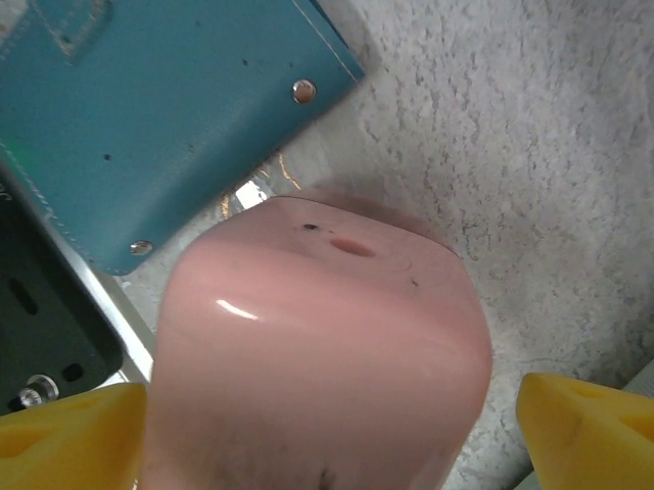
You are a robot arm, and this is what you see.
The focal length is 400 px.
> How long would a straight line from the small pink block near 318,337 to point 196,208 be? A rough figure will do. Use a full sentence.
The Euclidean distance from the small pink block near 318,337 to point 196,208 measures 9 centimeters.
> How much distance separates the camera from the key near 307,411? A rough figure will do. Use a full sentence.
This image doesn't seem to have a key in it.
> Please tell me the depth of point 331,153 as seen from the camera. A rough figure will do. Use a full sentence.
Point 331,153 sits 13 centimeters from the camera.
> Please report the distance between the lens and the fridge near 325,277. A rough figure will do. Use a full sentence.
There isn't a fridge in this view.
